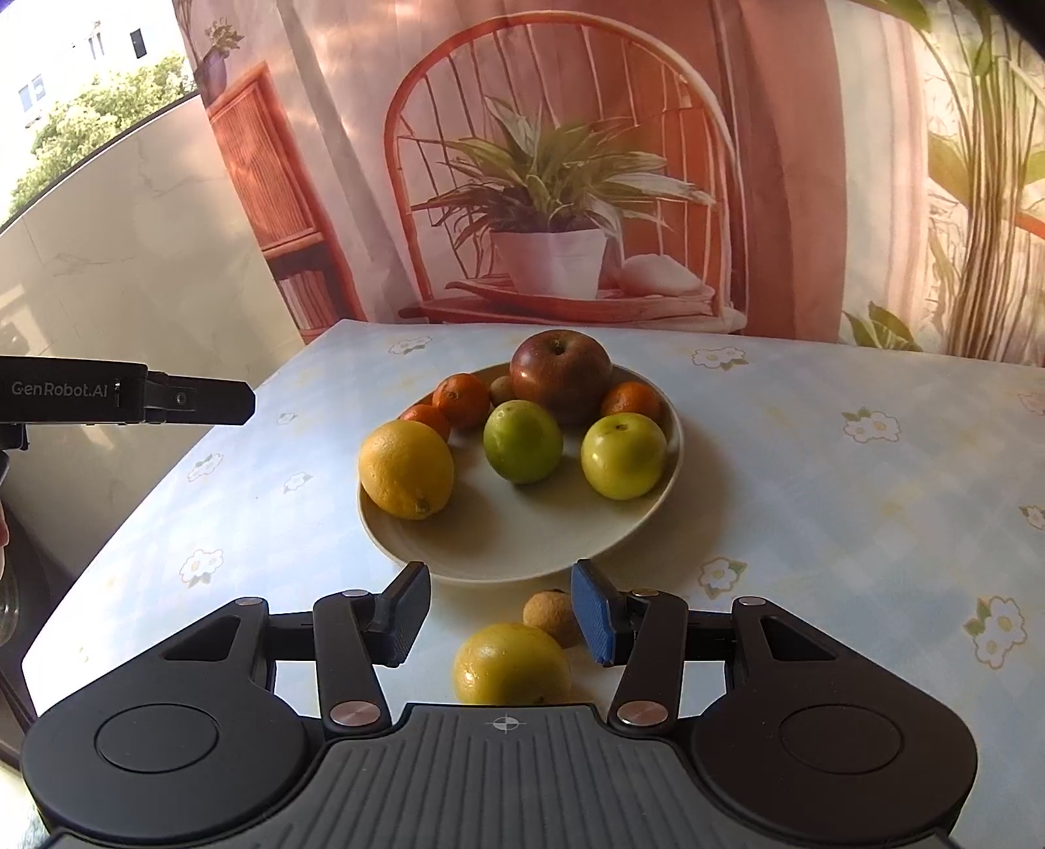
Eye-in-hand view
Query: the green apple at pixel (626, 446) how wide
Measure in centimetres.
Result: That'd be about 4.5 centimetres.
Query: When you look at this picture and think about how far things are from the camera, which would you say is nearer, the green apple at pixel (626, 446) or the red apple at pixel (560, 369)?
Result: Going with the green apple.
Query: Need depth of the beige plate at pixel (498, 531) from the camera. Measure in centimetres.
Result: Maybe 26.9 centimetres.
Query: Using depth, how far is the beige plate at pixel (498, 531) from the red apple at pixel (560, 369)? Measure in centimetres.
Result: ~10.2 centimetres
